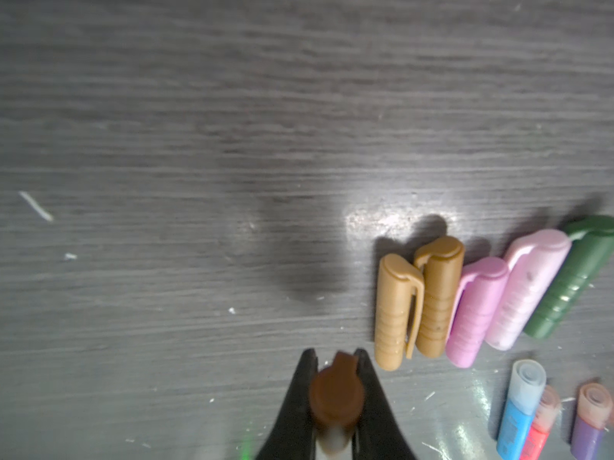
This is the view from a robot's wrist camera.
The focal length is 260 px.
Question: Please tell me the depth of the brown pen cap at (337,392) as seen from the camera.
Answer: It's roughly 6.7 centimeters from the lens.

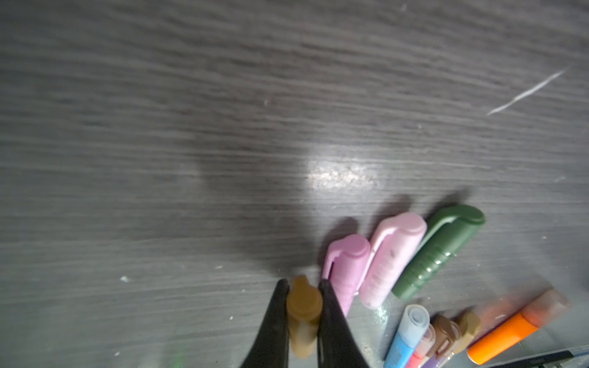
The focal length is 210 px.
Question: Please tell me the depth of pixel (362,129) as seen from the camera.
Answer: It's roughly 6.5 centimeters from the lens.

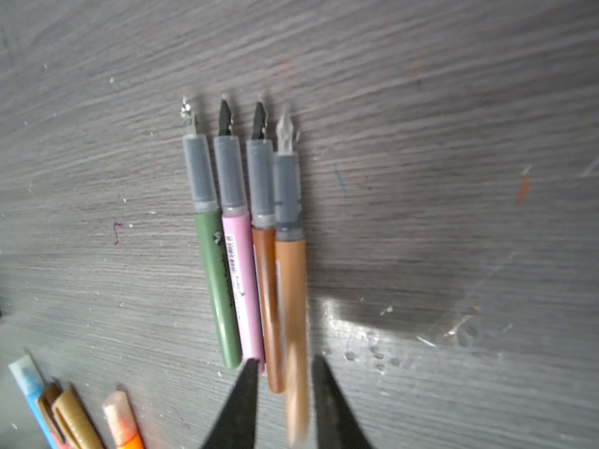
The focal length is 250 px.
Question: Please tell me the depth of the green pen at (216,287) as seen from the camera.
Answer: It's roughly 11.9 centimeters from the lens.

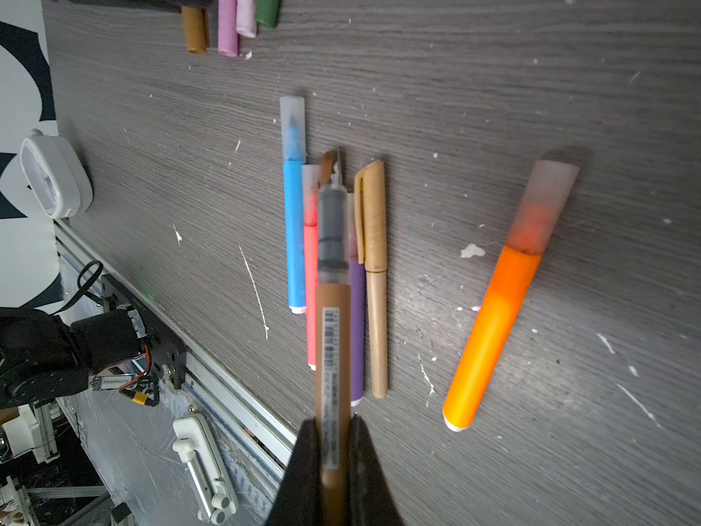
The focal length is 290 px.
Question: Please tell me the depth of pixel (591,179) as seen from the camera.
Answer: It's roughly 12.6 centimeters from the lens.

